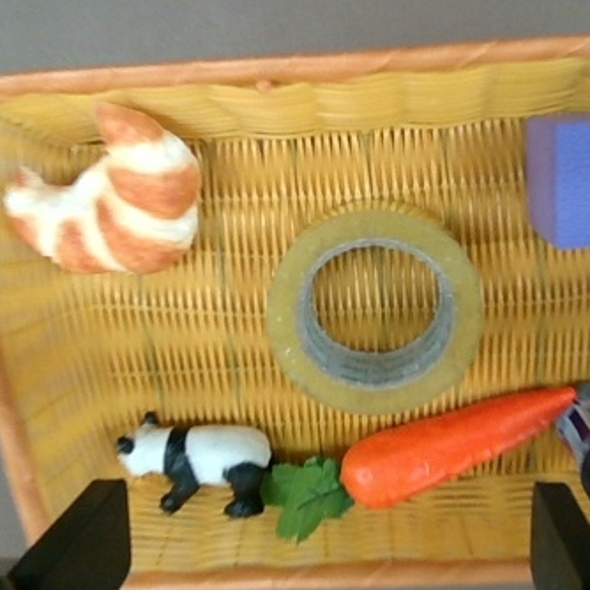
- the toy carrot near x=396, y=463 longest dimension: 136 mm
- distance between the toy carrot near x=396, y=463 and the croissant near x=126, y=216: 201 mm
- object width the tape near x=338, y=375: 111 mm
